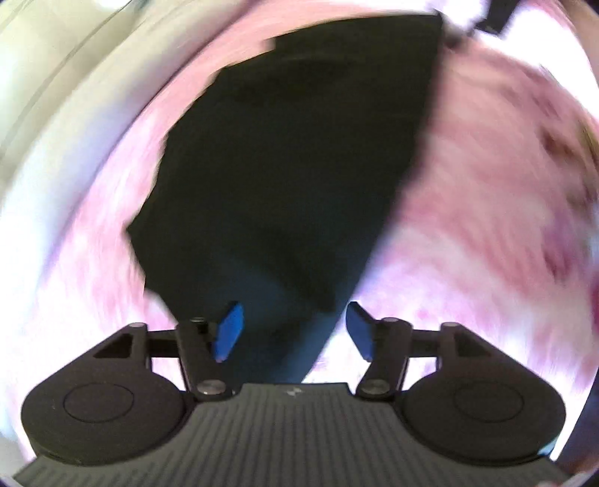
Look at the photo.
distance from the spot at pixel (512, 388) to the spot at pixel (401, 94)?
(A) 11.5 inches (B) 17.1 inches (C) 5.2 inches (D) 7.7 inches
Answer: (A)
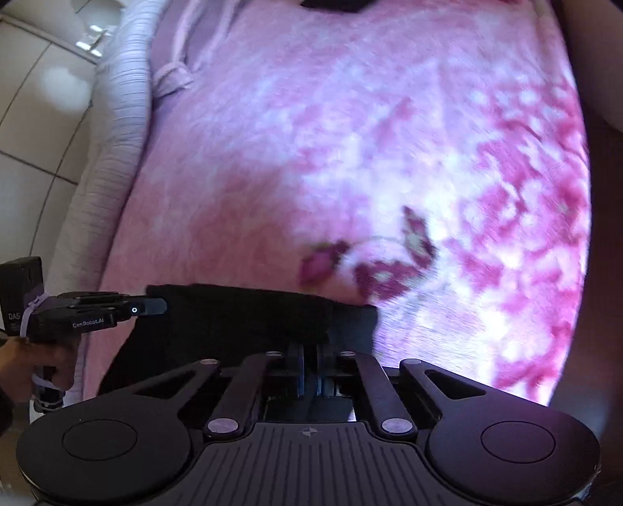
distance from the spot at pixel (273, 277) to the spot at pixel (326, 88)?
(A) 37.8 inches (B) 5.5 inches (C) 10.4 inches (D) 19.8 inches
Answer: (C)
